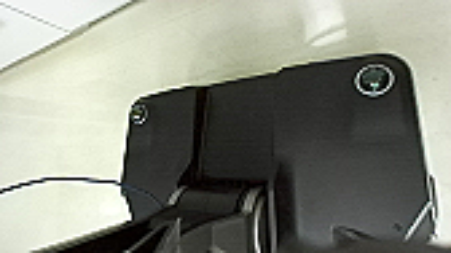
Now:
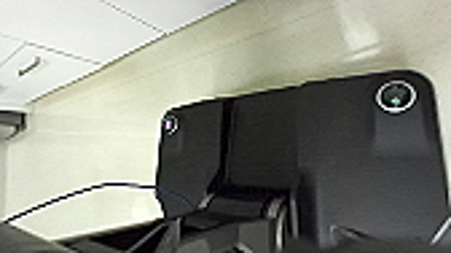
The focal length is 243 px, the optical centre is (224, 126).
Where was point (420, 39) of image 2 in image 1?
[391, 31]
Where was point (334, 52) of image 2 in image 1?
[309, 43]
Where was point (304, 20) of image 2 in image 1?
[280, 10]
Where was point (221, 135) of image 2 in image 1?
[194, 126]
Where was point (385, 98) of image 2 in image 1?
[363, 82]
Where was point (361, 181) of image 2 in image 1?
[340, 168]
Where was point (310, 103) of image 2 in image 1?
[287, 88]
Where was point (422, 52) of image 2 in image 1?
[394, 44]
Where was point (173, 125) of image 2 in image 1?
[142, 115]
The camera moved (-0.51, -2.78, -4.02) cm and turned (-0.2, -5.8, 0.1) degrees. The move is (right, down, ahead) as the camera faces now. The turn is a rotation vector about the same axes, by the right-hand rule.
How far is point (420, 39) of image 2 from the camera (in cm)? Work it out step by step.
In image 1: (391, 31)
Lens distortion: small
With the camera's turn undone = (391, 31) rotated by (0.2, 5.8, -0.1) degrees = (430, 22)
Parallax in y = 22 - 39 = -17 px
Pixels from centre = 22 - 126 = -104 px
Depth = (focal length * move down - pixels from centre * move ahead) / parallax = (243 * (-2.78) - (-104) * (-4.02)) / (-17) = (-675.54 - 418.08) / (-17) = -1093.62 / (-17) = 64.3 cm
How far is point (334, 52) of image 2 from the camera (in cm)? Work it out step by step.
In image 1: (309, 43)
Lens distortion: small
With the camera's turn undone = (309, 43) rotated by (0.2, 5.8, -0.1) degrees = (338, 38)
Parallax in y = 38 - 52 = -14 px
Pixels from centre = 38 - 126 = -88 px
Depth = (focal length * move down - pixels from centre * move ahead) / parallax = (243 * (-2.78) - (-88) * (-4.02)) / (-14) = (-675.54 - 353.76) / (-14) = -1029.3 / (-14) = 73.5 cm
